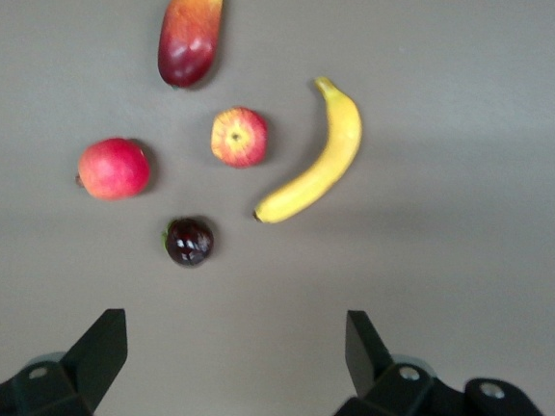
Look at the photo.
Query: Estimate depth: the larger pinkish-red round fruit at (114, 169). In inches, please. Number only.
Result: 16.6
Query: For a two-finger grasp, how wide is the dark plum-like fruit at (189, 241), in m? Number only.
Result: 0.058
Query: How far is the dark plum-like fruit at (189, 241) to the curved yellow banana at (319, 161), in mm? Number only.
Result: 183
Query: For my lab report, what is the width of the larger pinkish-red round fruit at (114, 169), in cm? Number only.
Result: 8.1
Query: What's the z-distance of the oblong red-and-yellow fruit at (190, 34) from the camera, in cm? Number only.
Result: 40.7
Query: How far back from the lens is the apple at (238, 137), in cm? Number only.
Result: 41.4
